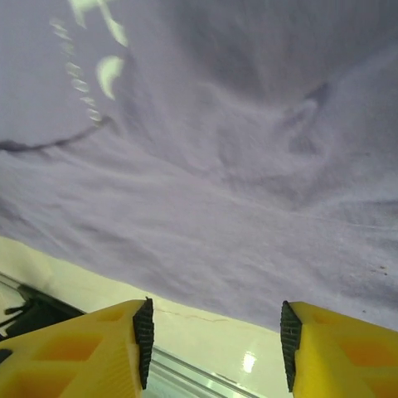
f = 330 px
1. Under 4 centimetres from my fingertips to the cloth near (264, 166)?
No.
